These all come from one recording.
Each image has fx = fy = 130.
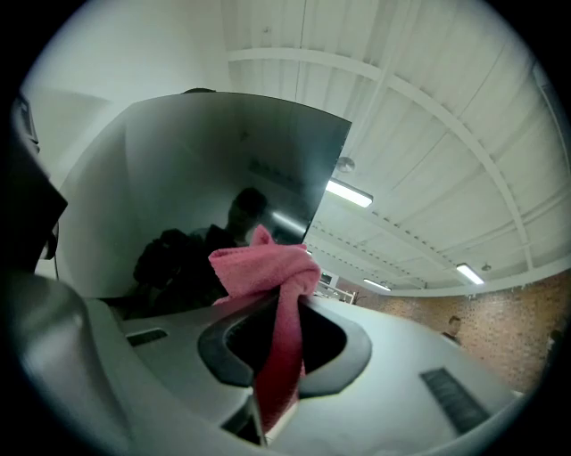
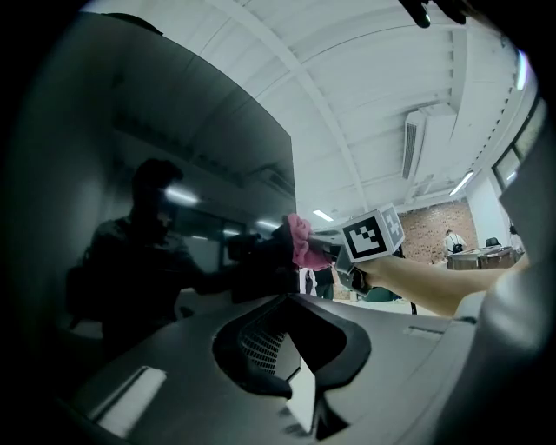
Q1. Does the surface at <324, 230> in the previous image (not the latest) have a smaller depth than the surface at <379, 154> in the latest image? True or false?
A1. false

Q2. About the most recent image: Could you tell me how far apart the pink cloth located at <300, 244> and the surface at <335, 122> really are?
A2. 1697 millimetres

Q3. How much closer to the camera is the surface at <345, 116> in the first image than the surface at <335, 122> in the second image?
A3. 267 millimetres

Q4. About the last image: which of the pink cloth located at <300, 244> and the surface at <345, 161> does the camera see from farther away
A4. the surface at <345, 161>

